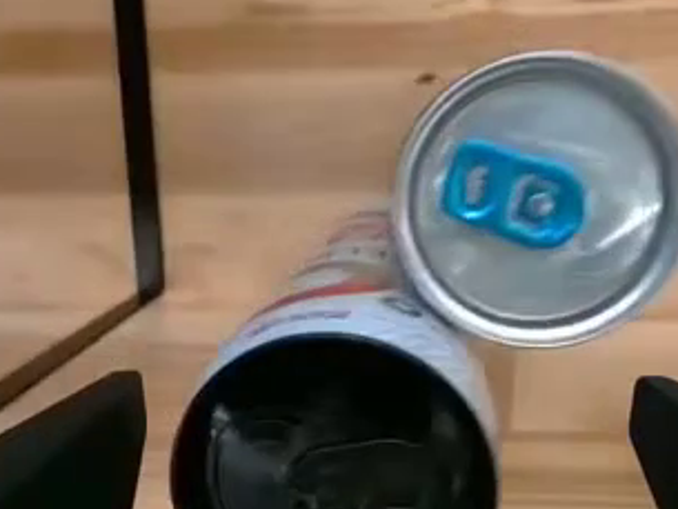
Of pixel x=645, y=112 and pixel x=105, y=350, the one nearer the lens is pixel x=645, y=112.
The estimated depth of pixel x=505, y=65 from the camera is 4.8 inches.
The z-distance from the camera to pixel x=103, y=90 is 10.6 inches.
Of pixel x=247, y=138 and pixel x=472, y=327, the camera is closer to pixel x=472, y=327.
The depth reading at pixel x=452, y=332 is 5.4 inches.
